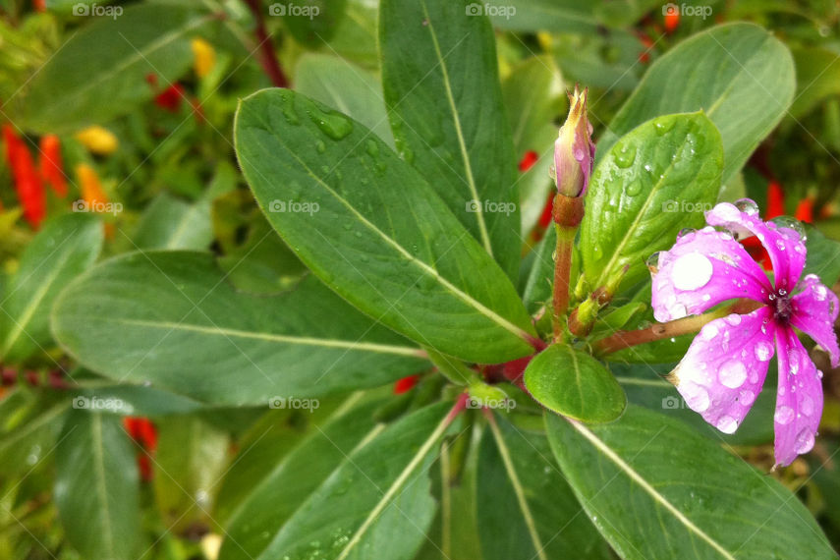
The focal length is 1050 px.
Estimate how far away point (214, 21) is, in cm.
25.5
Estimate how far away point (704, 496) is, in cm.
16.0
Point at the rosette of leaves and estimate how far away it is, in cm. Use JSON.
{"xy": [487, 373], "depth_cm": 17.4}
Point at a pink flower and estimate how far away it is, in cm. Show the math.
Position in the image: (755, 332)
Edges: (714, 206), (790, 461)
Apparent span = √((790 - 714)² + (461 - 206)²) = 266 px
Actual span ≈ 3.3 cm
Depth = focal length · actual span / apparent span = 1050 · 3.3 / 266 = 13.0 cm
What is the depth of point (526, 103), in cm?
23.0
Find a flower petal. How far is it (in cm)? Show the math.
Position in the image: (795, 399)
Edges: (789, 463), (793, 331)
Apparent span = √((793 - 789)² + (463 - 331)²) = 132 px
Actual span ≈ 1.7 cm
Depth = focal length · actual span / apparent span = 1050 · 1.7 / 132 = 13.5 cm
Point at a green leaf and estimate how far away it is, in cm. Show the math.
Position in the image: (221, 333)
Edges: (55, 306), (413, 364)
Apparent span = √((413 - 55)² + (364 - 306)²) = 363 px
Actual span ≈ 6.3 cm
Depth = focal length · actual span / apparent span = 1050 · 6.3 / 363 = 18.2 cm
